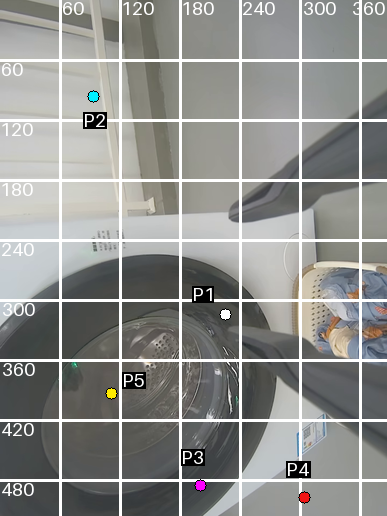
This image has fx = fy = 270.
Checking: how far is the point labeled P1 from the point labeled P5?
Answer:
Roughly 228 millimeters
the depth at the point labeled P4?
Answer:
Roughly 748 millimeters
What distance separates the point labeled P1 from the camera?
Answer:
Roughly 438 millimeters
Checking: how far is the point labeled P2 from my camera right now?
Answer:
Roughly 1332 millimeters
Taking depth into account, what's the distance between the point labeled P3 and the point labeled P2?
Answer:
Roughly 1548 millimeters
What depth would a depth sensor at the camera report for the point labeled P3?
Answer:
Roughly 435 millimeters
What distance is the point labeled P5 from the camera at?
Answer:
Roughly 424 millimeters
